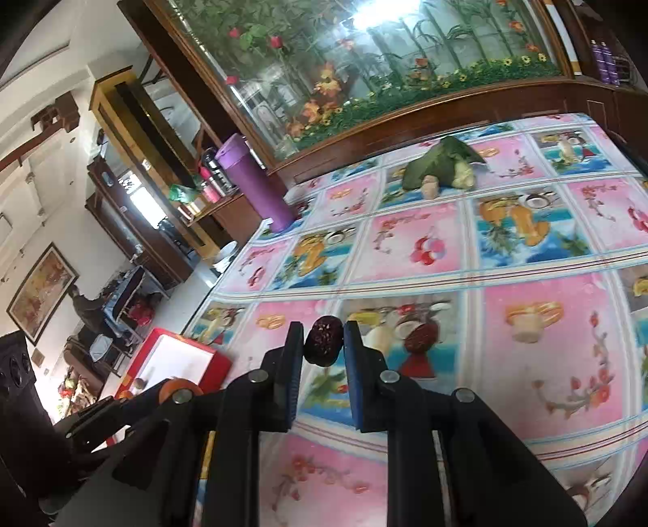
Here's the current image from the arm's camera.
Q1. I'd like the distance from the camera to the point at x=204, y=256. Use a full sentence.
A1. The depth at the point at x=204, y=256 is 235.0 centimeters.

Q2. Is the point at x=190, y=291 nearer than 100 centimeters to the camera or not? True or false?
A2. False.

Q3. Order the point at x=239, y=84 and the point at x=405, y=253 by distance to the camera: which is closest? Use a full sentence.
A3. Between the point at x=239, y=84 and the point at x=405, y=253, the lens is nearest to the point at x=405, y=253.

